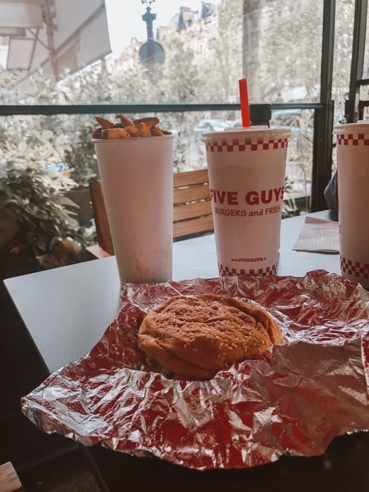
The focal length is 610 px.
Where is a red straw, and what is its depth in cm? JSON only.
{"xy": [244, 102], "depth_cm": 66.9}
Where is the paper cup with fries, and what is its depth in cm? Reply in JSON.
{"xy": [137, 195], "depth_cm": 68.8}
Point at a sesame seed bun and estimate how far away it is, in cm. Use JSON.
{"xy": [206, 335], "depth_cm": 53.2}
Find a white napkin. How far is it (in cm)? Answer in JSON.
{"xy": [318, 236], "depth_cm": 89.1}
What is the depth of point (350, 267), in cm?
69.0
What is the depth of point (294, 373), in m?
0.51
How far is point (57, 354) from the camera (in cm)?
58.8
